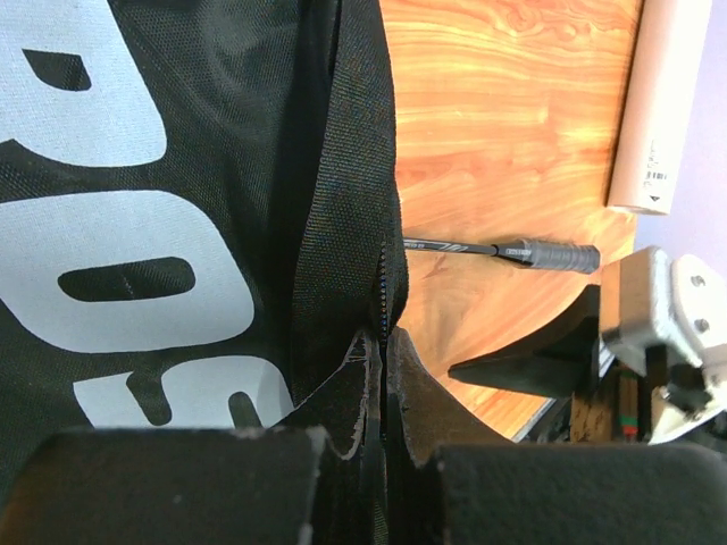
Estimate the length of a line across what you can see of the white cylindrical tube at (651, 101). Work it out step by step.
True size ~ 6.7 cm
Edges: (627, 97), (690, 109)
Size in pixels = sqrt((690 - 627)**2 + (109 - 97)**2) = 64 px
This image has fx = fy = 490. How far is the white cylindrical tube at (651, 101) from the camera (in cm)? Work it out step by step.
Depth = focal length * true size / size in pixels = 490 * 6.7 / 64 = 51.3 cm
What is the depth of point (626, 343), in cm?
16.8
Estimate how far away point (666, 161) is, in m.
0.524
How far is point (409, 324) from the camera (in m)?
0.300
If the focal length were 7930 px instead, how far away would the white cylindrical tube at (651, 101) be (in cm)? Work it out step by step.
Depth = focal length * true size / size in pixels = 7930 * 6.7 / 64 = 830.2 cm
